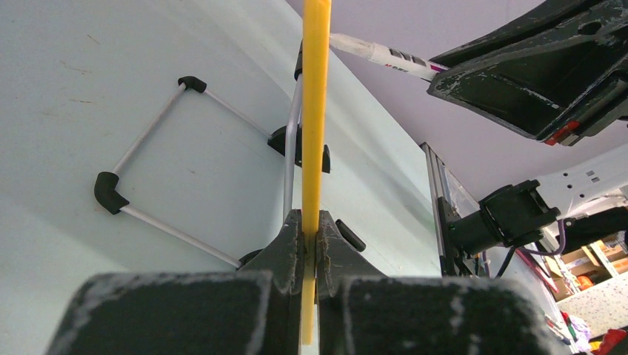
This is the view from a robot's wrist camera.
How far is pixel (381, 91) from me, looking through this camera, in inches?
29.3
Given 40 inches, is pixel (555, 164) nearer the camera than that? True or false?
True
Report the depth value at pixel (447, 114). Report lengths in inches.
29.4
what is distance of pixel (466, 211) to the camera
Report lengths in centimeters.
73.3
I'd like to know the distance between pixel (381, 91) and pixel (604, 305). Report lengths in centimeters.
273.1
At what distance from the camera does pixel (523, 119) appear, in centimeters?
20.7
